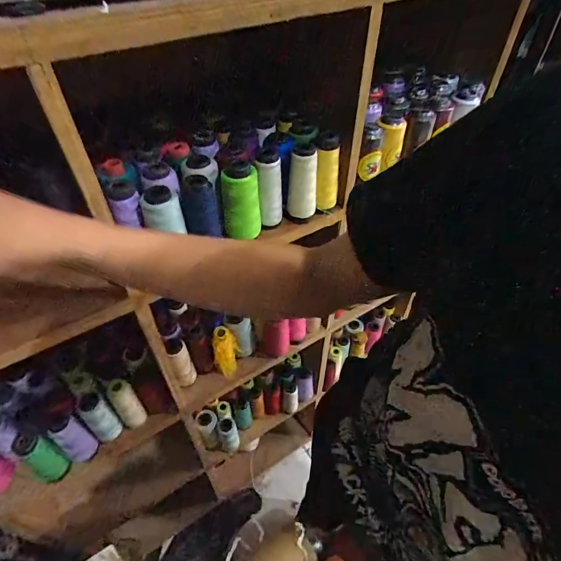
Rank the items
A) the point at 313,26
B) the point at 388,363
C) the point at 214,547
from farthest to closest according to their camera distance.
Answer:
1. the point at 214,547
2. the point at 388,363
3. the point at 313,26

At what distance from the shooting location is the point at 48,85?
0.929 ft

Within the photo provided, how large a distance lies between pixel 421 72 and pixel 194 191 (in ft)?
1.530

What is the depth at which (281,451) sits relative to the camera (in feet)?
4.226

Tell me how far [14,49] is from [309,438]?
130.2 cm

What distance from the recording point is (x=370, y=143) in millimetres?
529

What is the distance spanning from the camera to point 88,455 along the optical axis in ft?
2.078

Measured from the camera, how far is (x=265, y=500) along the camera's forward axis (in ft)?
3.925

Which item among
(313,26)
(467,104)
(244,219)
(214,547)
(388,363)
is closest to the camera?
(313,26)

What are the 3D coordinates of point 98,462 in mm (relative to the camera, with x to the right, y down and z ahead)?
(-442, 442, 912)

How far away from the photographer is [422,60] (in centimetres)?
60.9

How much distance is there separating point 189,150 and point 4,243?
11.88 inches

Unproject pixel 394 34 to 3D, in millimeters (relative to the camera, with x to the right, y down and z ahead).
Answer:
(152, -328, 495)

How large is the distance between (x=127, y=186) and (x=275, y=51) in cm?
22.7

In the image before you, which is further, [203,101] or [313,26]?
[203,101]

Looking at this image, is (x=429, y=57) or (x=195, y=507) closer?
(x=429, y=57)

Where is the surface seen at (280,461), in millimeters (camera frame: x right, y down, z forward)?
(0, 604, 1269)

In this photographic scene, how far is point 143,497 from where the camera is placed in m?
0.949

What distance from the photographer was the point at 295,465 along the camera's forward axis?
126.8 centimetres

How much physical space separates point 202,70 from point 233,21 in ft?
0.504

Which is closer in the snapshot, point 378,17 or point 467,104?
point 378,17

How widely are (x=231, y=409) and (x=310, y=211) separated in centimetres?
57.3

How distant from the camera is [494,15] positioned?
1.884 feet
